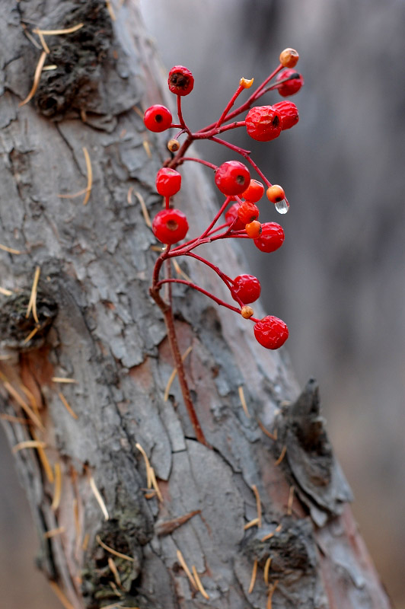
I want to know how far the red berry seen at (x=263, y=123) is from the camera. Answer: 168 millimetres.
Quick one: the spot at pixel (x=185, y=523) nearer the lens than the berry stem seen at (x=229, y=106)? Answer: No.
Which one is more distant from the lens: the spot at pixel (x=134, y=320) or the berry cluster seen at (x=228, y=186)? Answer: The spot at pixel (x=134, y=320).
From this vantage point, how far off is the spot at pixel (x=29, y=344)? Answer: 241 millimetres.
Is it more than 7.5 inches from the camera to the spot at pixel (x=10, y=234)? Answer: Yes.
